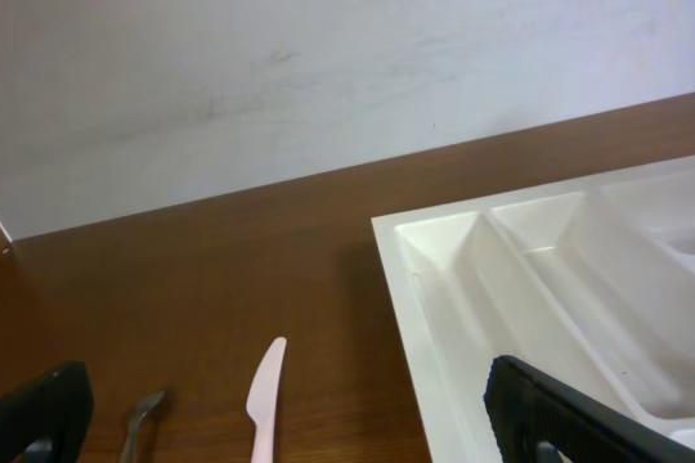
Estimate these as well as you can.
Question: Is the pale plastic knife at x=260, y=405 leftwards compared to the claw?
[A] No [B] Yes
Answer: [B] Yes

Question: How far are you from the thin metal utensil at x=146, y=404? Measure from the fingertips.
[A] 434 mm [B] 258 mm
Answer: [B] 258 mm

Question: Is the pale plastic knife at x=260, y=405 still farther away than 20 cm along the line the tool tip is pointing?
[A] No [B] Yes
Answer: [A] No

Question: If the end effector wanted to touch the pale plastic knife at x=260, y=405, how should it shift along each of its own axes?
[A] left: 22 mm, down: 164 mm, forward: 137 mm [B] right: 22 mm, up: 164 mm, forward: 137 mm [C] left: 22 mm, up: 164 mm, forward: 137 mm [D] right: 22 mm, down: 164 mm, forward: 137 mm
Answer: [A] left: 22 mm, down: 164 mm, forward: 137 mm

